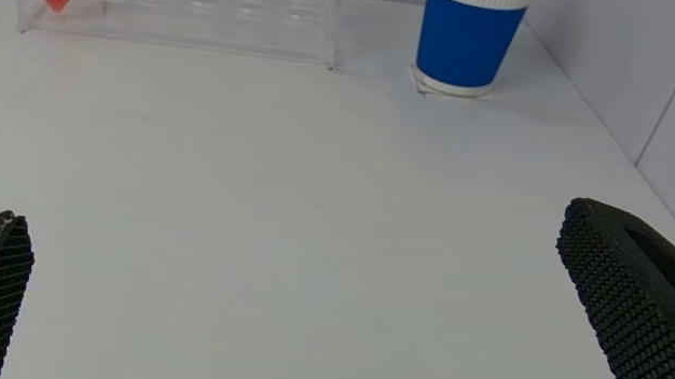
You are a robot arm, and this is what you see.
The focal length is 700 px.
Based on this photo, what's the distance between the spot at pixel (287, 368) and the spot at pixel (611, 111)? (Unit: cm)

35.5 centimetres.

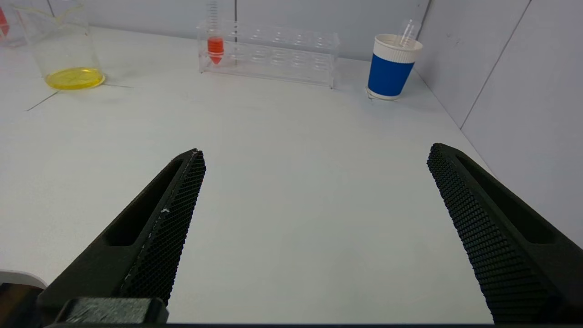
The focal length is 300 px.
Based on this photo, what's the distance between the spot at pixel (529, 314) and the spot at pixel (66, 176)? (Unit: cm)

35.5 centimetres.

